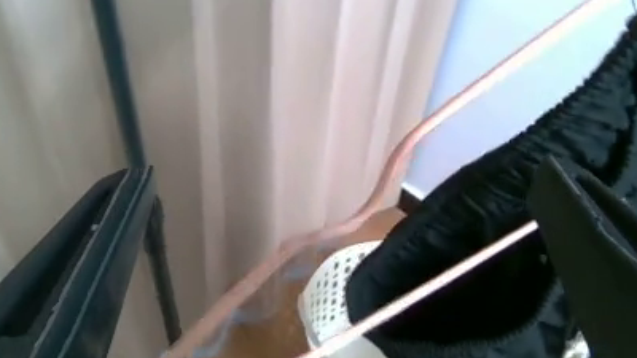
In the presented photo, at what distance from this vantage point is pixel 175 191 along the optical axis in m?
0.94

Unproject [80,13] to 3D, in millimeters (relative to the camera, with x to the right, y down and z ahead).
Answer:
(-289, -201, 633)

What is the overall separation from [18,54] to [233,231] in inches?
25.07

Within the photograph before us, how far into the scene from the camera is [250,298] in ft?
4.51

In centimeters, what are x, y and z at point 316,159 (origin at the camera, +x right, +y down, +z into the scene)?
(-0.6, -4.5, 122.5)

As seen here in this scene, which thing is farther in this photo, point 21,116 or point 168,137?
point 168,137

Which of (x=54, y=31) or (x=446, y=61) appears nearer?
(x=54, y=31)

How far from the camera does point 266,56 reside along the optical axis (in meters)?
0.91

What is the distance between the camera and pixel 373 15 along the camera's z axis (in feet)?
3.50

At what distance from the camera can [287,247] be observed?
1358 millimetres

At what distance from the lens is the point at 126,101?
18.18 inches

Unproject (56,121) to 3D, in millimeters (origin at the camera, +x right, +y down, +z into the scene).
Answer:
(-336, -74, 662)

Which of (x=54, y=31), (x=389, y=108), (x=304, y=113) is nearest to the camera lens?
(x=54, y=31)

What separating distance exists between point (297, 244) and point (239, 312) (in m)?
0.24

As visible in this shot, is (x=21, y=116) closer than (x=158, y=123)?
Yes

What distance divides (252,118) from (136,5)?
1.106 ft

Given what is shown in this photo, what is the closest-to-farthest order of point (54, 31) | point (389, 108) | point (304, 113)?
1. point (54, 31)
2. point (304, 113)
3. point (389, 108)

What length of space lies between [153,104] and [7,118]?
0.711 feet

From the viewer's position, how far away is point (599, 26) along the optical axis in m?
1.10

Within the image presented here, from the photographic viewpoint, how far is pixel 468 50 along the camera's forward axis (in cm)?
135.6

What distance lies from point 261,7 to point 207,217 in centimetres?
42.7

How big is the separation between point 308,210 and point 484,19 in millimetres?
635

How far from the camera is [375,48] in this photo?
1.14 m
